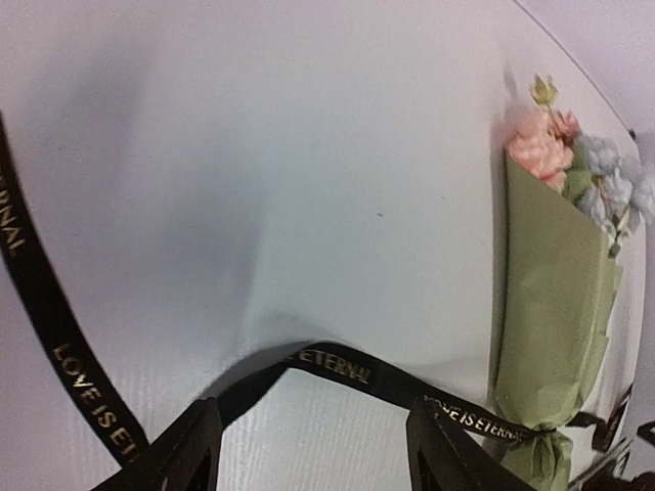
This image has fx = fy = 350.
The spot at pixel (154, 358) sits one hundred sixty-five millimetres from the camera.
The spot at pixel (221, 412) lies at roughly one hundred seventy-six millimetres from the camera.
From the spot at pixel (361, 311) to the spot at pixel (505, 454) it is two hundred seventeen millimetres.
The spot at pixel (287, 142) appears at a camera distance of two hundred five millimetres.
